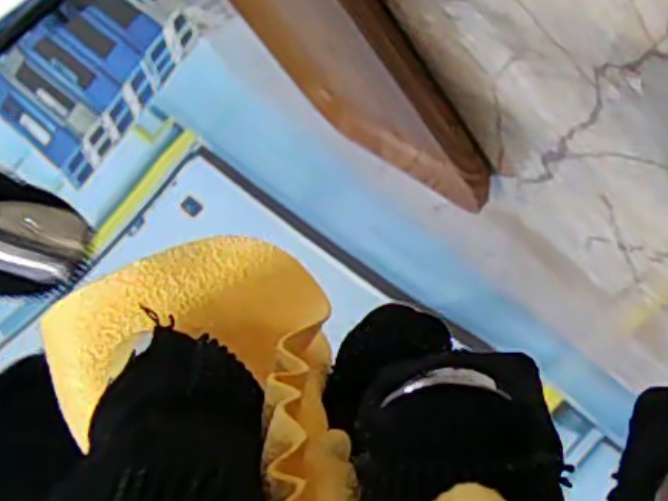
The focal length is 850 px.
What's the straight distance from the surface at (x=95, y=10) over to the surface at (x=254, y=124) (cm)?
26.2cm
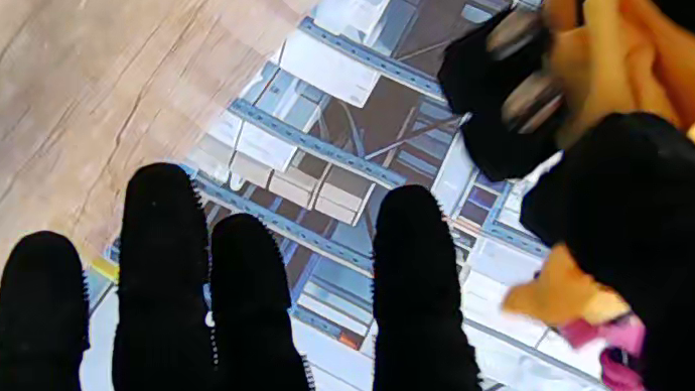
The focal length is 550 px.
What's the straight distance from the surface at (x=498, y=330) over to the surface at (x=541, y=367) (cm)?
5.0cm
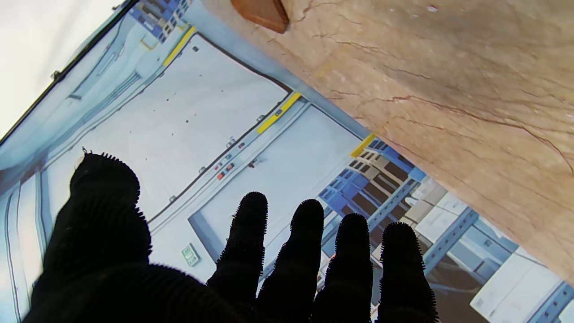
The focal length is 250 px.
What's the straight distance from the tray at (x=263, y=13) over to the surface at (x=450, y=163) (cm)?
41.3cm
